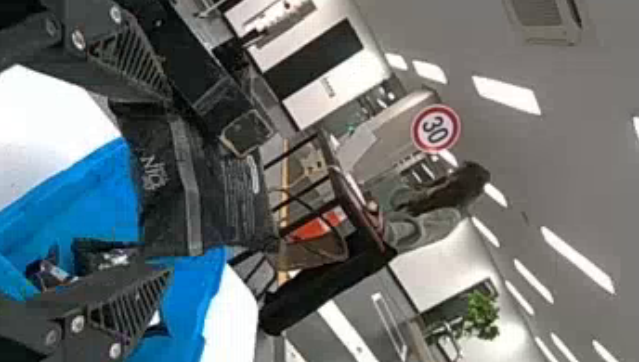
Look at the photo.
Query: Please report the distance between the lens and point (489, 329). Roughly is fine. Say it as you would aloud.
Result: Seven hundred six centimetres.
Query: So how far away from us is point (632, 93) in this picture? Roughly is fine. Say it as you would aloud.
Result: Two hundred sixty-four centimetres.
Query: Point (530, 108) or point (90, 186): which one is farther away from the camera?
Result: Point (530, 108).
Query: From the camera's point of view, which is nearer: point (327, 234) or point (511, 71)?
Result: Point (327, 234).
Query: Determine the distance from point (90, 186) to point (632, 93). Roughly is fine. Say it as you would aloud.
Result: Three hundred nineteen centimetres.
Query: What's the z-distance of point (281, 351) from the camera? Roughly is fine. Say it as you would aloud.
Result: Two hundred fifty-five centimetres.
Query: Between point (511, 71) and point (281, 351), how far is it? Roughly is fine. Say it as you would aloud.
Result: Three hundred twenty-two centimetres.
